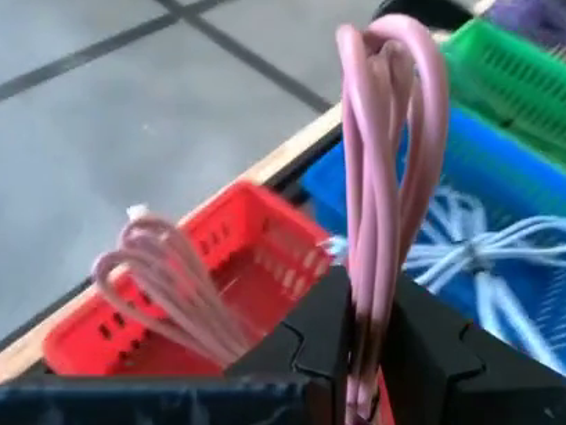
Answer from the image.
Query: So how far away from us is the red bin @ column 247, row 252 in this picture (millimeters)? No need to be exact. Format: JSON
Result: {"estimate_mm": 244}
Query: what depth is the spot at pixel column 222, row 205 at
Answer in millimeters. No need to be exact. Format: JSON
Result: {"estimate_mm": 215}
Query: Between the spot at pixel column 332, row 241 and the spot at pixel column 69, row 256, which is at greater depth? Format: JSON
Result: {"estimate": "spot at pixel column 69, row 256"}
Query: Report the depth value at the spot at pixel column 288, row 274. Answer in millimeters. No need to be exact. Format: JSON
Result: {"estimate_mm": 236}
Query: the spot at pixel column 422, row 172 further than 200 millimeters from cam
Format: JSON
Result: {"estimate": false}
Query: Need the farther of the spot at pixel column 38, row 285 and the spot at pixel column 193, row 223 from the camera. Format: JSON
Result: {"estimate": "spot at pixel column 38, row 285"}
